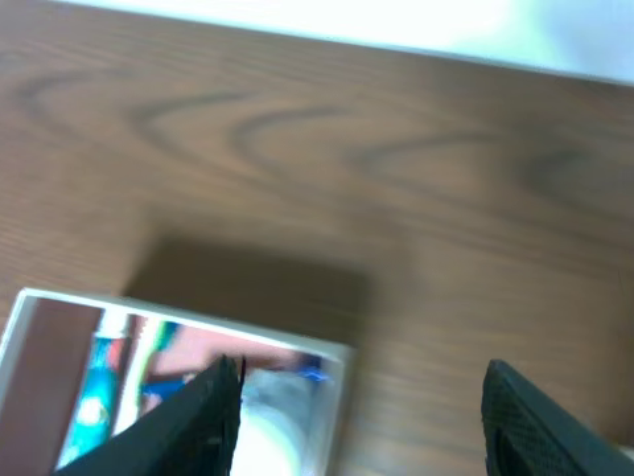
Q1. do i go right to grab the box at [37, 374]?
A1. No.

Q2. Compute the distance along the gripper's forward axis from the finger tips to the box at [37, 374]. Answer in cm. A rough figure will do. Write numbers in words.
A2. Thirteen centimetres.

